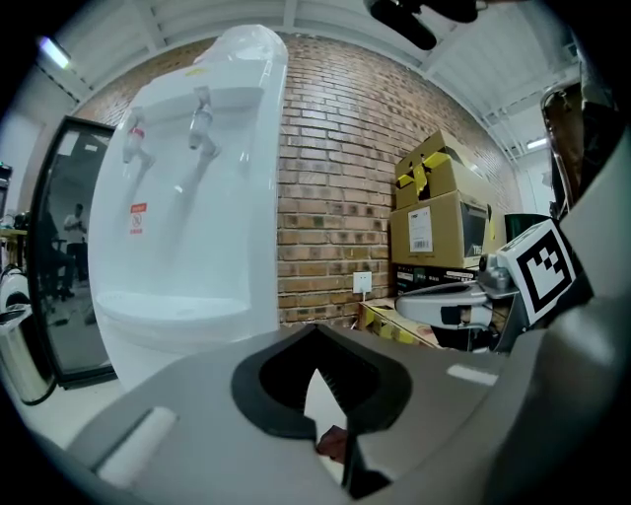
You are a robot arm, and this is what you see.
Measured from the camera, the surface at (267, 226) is 147 millimeters away.
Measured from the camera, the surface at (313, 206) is 569 millimeters away.
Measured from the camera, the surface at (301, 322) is 559 millimeters away.
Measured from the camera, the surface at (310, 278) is 567 millimeters away.
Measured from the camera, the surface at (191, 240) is 148 millimeters away.
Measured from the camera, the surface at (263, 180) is 145 millimeters away.
